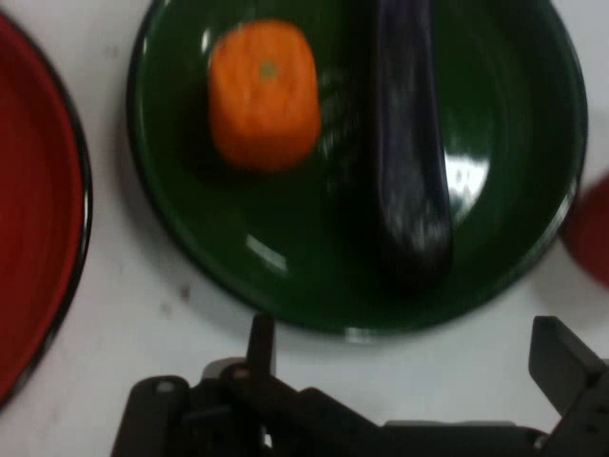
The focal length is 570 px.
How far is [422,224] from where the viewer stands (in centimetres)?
26.4

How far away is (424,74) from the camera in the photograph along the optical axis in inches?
10.92

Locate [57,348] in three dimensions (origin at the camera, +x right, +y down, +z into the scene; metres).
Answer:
(-0.114, 0.056, 0.267)

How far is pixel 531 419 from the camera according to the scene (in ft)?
0.91

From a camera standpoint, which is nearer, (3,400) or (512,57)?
(3,400)

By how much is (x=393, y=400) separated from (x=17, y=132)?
0.727ft

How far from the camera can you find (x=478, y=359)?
11.02 inches

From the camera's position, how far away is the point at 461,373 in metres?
0.28

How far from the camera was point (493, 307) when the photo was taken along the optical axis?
11.29 inches

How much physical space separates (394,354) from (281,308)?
0.207 feet

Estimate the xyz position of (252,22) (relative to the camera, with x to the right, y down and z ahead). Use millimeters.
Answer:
(-28, -109, 306)

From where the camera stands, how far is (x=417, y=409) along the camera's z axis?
27.2 cm

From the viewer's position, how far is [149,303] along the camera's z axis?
273 mm

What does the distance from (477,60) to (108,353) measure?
0.24 meters

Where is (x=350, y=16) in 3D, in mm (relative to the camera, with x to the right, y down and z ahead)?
(24, -113, 310)

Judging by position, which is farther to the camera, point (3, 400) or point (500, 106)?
point (500, 106)

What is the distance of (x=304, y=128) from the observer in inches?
10.51

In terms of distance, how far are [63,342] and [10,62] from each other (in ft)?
0.44

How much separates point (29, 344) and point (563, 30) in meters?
0.30

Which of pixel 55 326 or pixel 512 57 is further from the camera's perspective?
pixel 512 57

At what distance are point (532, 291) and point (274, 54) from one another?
17.1 centimetres
